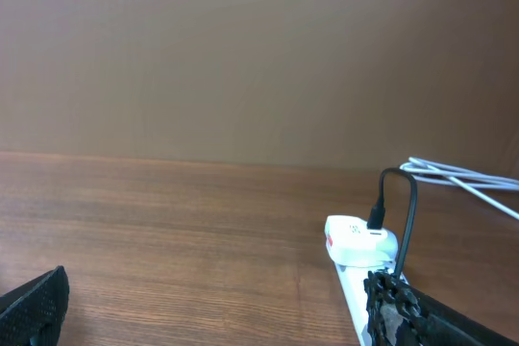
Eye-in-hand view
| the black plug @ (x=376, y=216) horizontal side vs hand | right |
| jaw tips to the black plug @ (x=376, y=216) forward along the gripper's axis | 21.9 centimetres |
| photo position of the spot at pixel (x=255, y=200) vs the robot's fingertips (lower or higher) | higher |
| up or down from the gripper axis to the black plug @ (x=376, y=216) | down |
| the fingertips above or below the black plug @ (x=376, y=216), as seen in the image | below |
